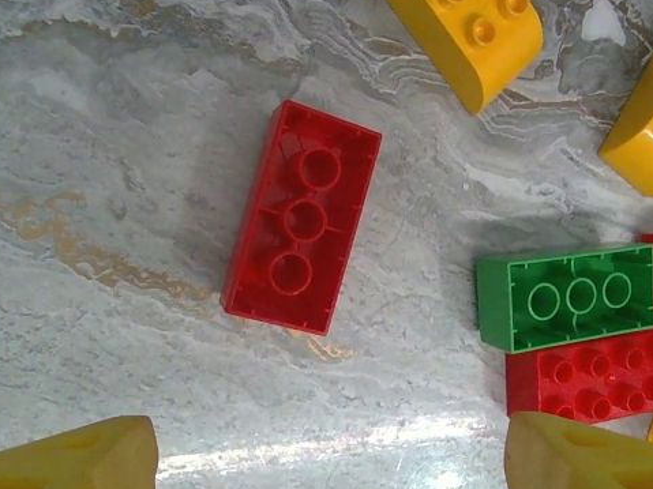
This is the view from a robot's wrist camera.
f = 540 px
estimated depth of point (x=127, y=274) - 16.5 cm
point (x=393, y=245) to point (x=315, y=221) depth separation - 3.1 cm
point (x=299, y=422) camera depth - 18.4 cm
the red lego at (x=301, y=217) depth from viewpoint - 16.1 cm
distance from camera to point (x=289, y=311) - 16.1 cm
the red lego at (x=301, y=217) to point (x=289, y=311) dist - 2.9 cm
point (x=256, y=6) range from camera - 17.2 cm
